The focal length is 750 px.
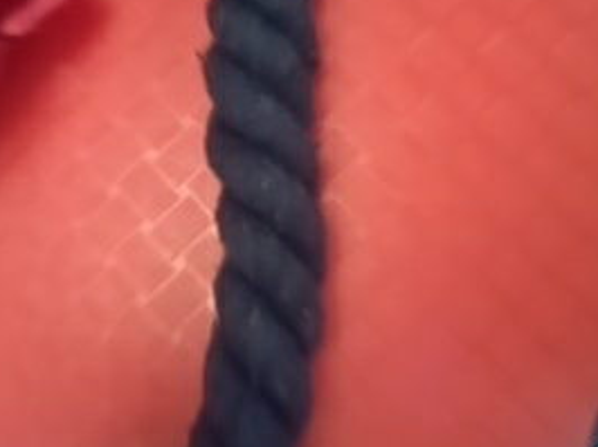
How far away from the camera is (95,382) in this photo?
0.13 metres

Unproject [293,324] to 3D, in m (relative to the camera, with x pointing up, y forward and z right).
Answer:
(-0.016, 0.119, -0.001)

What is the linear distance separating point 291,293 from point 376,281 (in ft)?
0.05

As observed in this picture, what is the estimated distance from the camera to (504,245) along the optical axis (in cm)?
12.3

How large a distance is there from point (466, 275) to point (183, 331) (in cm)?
4.8

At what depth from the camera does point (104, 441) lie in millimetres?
127

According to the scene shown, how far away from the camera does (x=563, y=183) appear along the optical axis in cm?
12.3

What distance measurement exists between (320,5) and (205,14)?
20 mm

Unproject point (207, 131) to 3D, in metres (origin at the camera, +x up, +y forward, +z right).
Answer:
(0.015, 0.124, -0.015)

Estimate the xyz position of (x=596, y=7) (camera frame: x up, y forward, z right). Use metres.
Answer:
(0.037, 0.124, 0.051)

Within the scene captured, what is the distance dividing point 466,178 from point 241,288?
0.04m

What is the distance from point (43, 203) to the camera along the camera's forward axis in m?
0.13

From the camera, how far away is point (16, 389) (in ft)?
0.42

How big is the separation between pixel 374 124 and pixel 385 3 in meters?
0.02

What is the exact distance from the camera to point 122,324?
0.418 feet

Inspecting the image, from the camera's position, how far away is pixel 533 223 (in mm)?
123

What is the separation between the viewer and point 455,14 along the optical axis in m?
0.13
